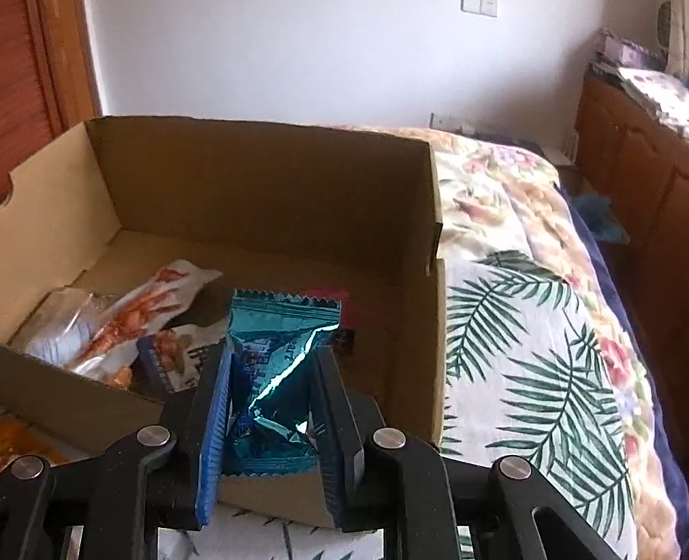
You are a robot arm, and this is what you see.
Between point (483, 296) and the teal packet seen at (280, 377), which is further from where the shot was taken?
point (483, 296)
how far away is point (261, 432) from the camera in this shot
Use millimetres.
~108 millimeters
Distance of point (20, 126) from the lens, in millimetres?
~840 millimeters
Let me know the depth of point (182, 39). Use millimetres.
~1696 millimeters
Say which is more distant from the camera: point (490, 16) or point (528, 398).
point (490, 16)
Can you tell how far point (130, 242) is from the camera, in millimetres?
~370 millimeters
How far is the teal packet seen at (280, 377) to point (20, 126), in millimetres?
~1211 millimeters
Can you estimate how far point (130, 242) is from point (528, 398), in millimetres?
~377 millimeters
